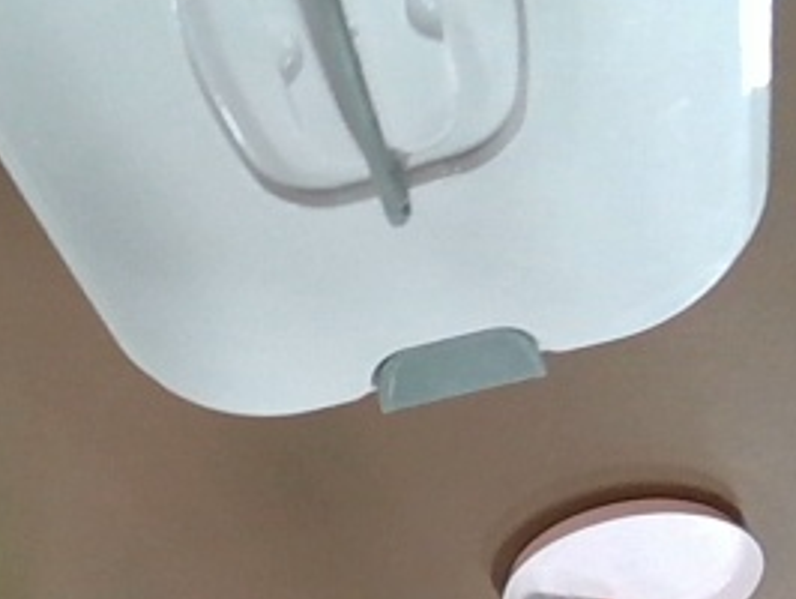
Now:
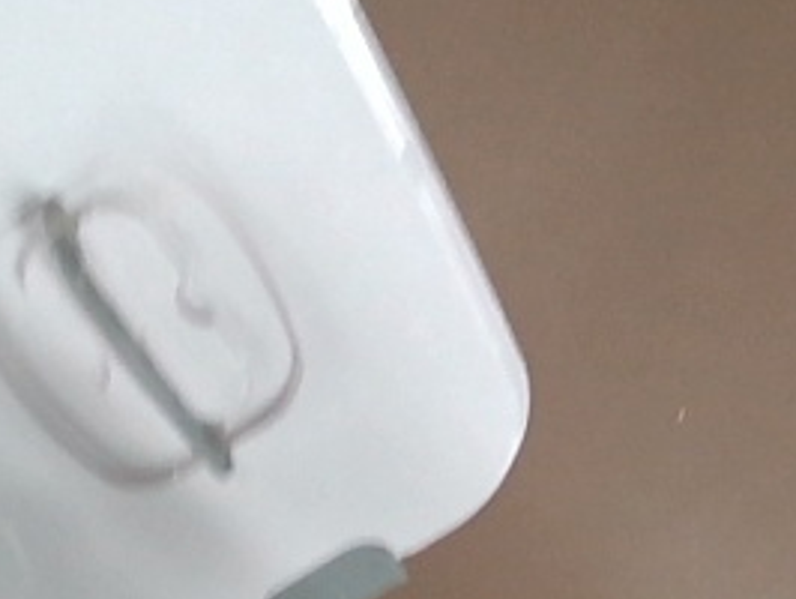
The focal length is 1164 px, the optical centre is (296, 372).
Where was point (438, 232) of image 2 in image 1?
[745, 3]
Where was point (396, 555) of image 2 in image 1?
[540, 346]
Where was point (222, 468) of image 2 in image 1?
[398, 207]
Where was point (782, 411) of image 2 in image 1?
out of view
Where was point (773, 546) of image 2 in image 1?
out of view
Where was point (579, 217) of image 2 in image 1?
out of view
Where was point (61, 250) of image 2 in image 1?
out of view
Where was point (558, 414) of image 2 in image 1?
hidden
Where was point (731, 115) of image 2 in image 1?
out of view
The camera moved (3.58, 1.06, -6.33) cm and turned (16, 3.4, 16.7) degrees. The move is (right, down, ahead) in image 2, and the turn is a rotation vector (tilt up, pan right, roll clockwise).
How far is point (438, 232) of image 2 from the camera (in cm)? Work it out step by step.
Same point in image 1: (745, 3)
Lens distortion: small
With the camera's turn undone = (745, 3) rotated by (-16, -3.4, -16.7) degrees = (575, 245)
Shift in x = 575 - 438 = 137 px
Pixels from centre = 575 - 296 = 279 px
Depth = (focal length · move right - pixels from centre · move ahead) / shift = (1164 · 3.58 - 279 · (-6.33)) / 137 = (4167.12 - (-1766.07)) / 137 = 5933.19 / 137 = 43.3 cm
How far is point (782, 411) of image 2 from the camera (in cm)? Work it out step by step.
Same point in image 1: out of view, so can't triangulate
Estimated depth ≈ 72.5 cm
